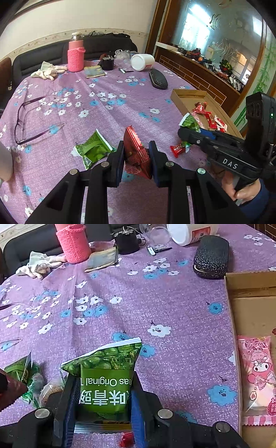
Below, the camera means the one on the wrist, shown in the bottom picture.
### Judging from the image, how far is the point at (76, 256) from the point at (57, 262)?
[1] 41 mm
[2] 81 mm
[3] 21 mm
[2] 81 mm

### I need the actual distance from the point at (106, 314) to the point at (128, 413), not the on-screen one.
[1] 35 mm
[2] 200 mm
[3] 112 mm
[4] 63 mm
[2] 200 mm

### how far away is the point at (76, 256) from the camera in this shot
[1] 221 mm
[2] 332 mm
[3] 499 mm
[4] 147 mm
[3] 499 mm

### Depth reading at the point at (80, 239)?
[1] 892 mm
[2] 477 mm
[2] 477 mm

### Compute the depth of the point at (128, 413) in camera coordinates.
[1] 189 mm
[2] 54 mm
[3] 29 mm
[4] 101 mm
[4] 101 mm

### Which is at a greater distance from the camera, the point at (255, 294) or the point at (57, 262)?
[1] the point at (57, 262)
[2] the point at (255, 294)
[1] the point at (57, 262)

